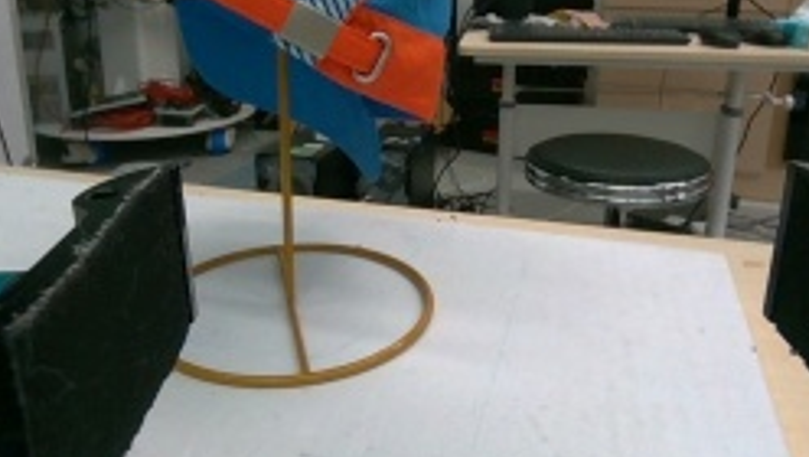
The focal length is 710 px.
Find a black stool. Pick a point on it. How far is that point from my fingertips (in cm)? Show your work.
Where the fingertips would meet: at (460, 203), depth ~ 11.2 cm
Black stool: at (641, 174), depth ~ 115.5 cm
Forward = object depth - fingertip depth = 115.5 - 11.2 = 104.3 cm
Right of the fingertips ~ 37.6 cm
Down from the fingertips ~ 1.4 cm
Total distance = sqrt(forward**2 + right**2 + down**2) = sqrt(104.3**2 + 37.6**2 + 1.4**2) = 110.9 cm
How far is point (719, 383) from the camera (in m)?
0.327
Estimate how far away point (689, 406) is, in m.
0.310
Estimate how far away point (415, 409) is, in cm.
30.8
